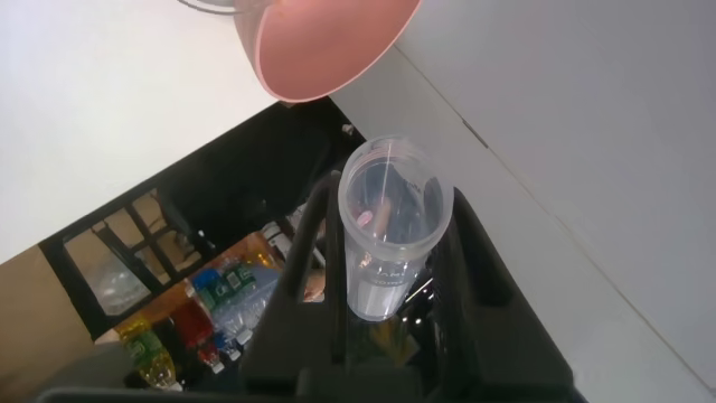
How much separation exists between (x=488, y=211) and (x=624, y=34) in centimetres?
29.8

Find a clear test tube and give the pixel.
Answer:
[389, 234]

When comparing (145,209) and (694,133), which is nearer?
(694,133)

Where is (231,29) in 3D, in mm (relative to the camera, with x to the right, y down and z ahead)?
(-96, -136, 279)

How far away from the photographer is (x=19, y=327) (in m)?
1.405

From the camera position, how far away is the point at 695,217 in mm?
278

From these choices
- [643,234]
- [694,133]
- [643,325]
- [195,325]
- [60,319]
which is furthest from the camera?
[60,319]

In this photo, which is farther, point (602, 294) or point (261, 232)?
point (261, 232)

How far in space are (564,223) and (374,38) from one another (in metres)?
0.286

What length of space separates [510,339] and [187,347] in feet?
3.012

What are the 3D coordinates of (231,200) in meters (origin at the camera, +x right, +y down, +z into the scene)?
(-0.316, -0.011, 0.922)

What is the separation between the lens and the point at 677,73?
0.757ft

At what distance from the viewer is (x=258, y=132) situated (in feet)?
3.147

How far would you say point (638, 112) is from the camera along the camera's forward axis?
26.4 cm

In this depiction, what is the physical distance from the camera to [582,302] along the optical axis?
17.88 inches

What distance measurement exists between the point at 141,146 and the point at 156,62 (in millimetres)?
93

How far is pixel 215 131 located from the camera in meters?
0.375

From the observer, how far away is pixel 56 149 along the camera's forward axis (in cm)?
26.4
